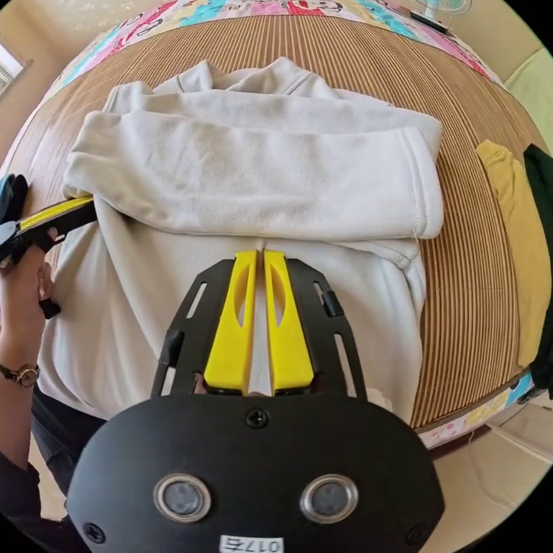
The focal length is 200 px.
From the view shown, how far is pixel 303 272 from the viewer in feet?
0.348

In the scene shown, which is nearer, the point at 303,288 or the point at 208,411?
the point at 208,411

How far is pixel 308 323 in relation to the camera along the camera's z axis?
81 millimetres

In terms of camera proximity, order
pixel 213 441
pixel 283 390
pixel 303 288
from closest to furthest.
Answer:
pixel 213 441 < pixel 283 390 < pixel 303 288

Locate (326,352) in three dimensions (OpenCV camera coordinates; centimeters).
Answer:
(1.9, 2.8, 7.1)

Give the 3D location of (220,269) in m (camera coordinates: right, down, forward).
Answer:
(-0.030, -0.004, 0.104)

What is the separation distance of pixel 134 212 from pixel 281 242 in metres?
0.122

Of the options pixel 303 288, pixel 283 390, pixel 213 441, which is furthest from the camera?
pixel 303 288

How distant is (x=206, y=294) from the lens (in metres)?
0.089

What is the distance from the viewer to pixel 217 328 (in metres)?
0.076

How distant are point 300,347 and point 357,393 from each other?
2.7 centimetres

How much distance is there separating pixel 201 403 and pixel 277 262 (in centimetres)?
8.1

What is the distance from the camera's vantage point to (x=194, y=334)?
72 mm

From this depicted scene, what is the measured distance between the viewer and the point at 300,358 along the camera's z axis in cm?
6.9

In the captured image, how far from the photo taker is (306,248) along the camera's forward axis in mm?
141

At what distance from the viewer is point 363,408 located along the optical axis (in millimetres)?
49

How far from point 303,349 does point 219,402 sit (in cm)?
3.5

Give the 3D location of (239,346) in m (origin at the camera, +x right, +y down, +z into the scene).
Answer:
(-0.013, 0.026, 0.071)

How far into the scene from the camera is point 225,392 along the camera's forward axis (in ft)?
0.193

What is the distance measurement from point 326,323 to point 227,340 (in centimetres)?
4.0

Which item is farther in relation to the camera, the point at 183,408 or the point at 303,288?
the point at 303,288

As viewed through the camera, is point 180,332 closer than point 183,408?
No
